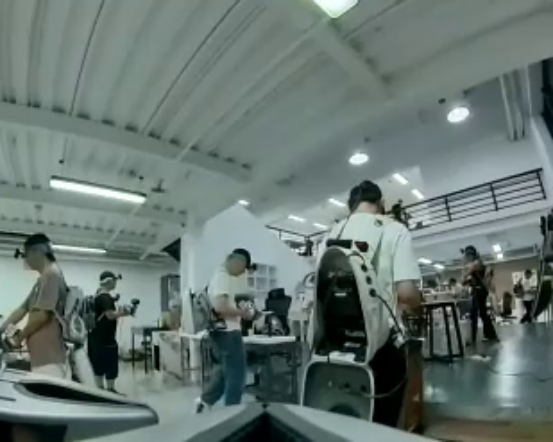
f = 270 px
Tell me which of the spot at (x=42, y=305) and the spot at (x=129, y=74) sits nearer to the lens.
Going with the spot at (x=42, y=305).
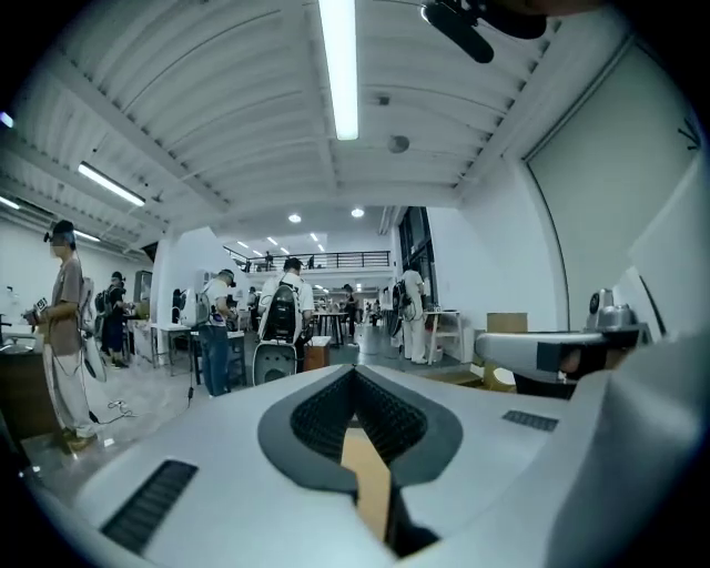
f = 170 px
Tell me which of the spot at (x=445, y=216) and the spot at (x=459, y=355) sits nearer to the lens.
Going with the spot at (x=459, y=355).
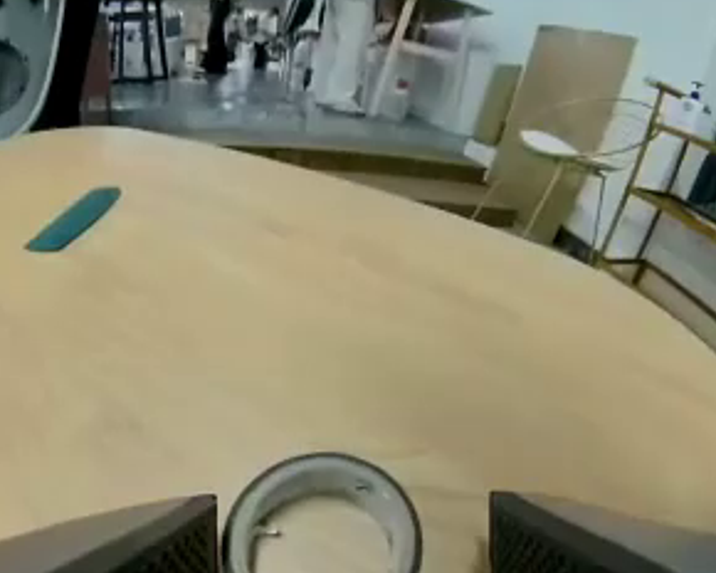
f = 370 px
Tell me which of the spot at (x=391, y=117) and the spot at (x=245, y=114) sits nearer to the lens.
Going with the spot at (x=245, y=114).
